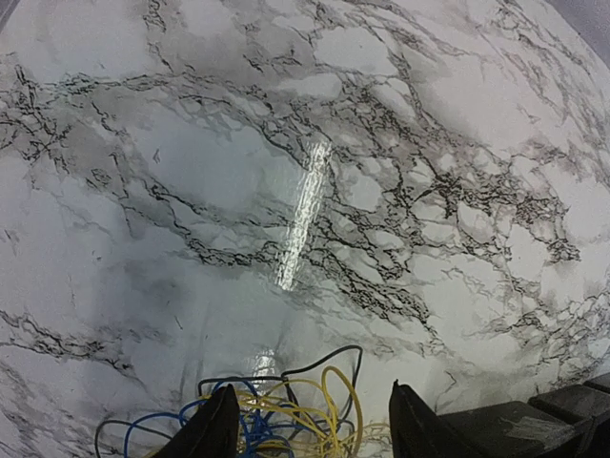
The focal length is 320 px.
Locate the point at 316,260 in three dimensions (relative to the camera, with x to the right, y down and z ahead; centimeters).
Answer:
(0.3, 1.4, 18.1)

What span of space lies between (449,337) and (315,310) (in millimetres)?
101

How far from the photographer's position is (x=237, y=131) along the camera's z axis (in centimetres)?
17.1

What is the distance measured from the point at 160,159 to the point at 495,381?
0.29 meters

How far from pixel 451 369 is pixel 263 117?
0.21m

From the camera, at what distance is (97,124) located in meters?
0.15

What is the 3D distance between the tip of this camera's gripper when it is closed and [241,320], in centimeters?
8.7

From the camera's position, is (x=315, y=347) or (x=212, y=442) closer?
(x=212, y=442)

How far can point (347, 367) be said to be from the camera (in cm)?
18.5

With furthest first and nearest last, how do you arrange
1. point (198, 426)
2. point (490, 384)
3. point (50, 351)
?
point (490, 384) → point (50, 351) → point (198, 426)

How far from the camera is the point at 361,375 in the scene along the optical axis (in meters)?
0.19

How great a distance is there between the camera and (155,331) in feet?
0.52

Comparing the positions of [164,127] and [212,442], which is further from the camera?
[164,127]

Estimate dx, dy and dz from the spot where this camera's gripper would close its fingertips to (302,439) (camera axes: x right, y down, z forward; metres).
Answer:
(-0.006, 0.076, 0.084)

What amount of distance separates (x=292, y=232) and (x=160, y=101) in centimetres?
10.8

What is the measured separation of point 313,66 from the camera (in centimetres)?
18.2

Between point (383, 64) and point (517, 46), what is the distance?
172mm

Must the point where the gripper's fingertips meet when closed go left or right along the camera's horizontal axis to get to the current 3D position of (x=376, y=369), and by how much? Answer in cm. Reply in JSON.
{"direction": "right", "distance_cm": 4.1}

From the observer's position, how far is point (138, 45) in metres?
0.16

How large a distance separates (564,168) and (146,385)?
0.39 m

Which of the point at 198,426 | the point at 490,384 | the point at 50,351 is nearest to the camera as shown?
the point at 198,426

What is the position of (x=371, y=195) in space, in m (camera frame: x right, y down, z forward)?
(0.036, -0.024, 0.190)

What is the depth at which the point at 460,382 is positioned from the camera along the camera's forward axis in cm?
20.7

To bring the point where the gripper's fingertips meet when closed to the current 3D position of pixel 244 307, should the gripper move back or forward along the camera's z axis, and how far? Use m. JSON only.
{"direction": "forward", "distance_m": 0.078}

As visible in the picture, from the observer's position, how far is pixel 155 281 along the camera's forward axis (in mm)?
160

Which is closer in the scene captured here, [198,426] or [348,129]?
[198,426]

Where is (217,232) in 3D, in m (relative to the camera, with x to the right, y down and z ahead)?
(-0.050, -0.002, 0.168)
